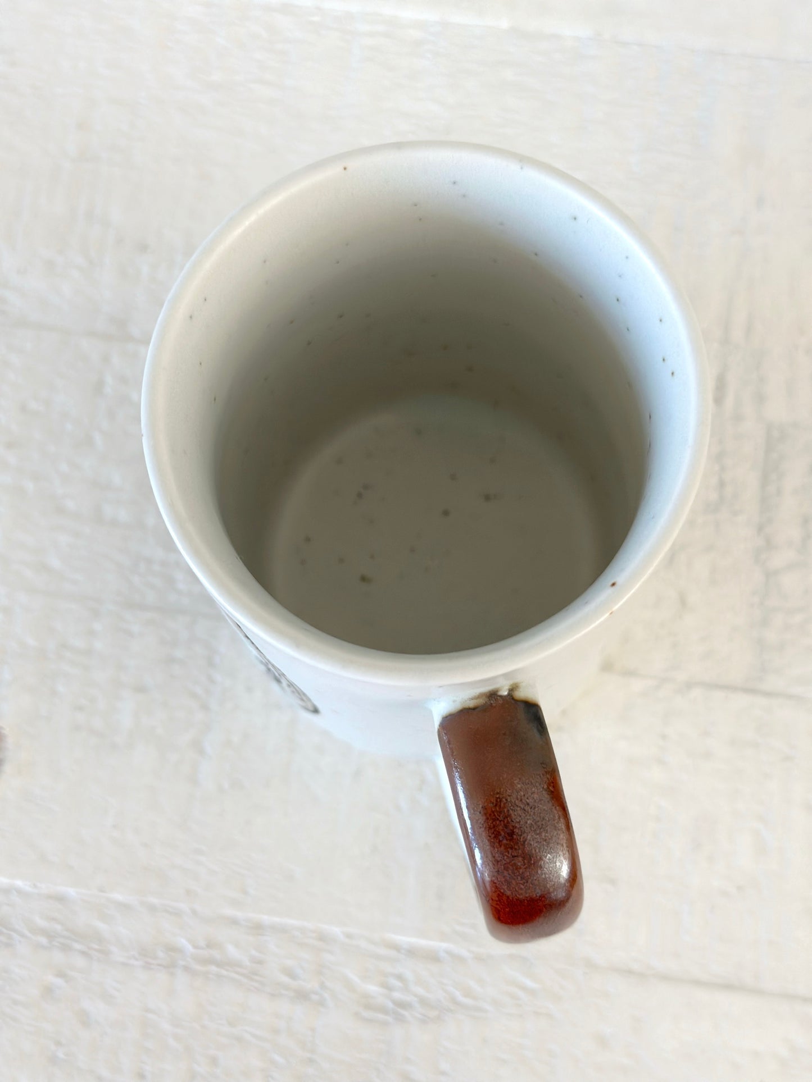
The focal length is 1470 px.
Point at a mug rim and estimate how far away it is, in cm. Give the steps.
Location: (418, 665)
Edges: (145, 457), (695, 483)
Apparent size = √((695 - 145)² + (483 - 457)²) = 551 px
Real size ≈ 7.5 cm
Depth = focal length · real size / apparent size = 1470 · 7.5 / 551 = 20.0 cm
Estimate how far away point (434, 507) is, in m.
0.279
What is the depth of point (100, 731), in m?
0.283
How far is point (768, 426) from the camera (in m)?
0.292
